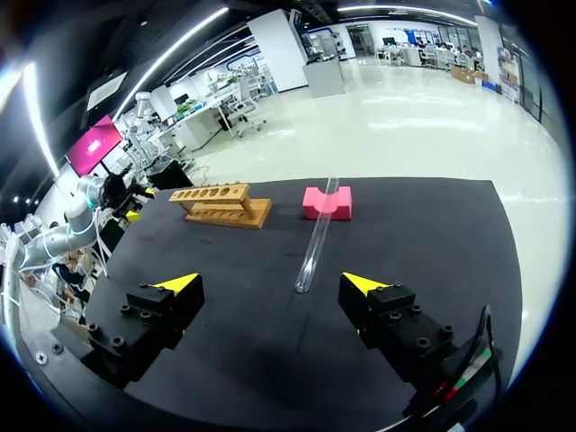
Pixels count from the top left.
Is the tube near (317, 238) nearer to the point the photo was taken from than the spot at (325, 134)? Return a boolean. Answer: true
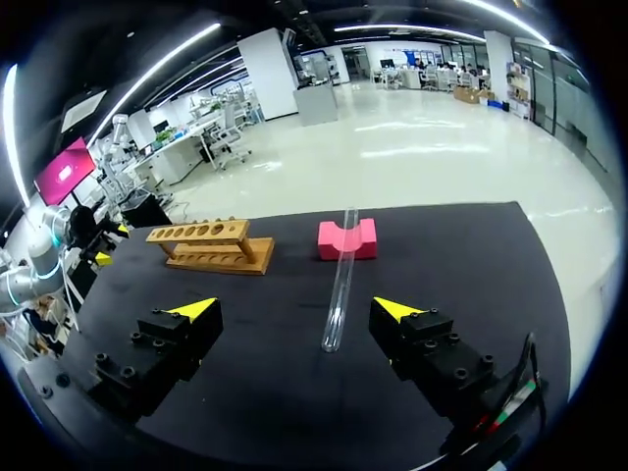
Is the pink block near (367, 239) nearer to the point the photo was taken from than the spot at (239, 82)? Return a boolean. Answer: true
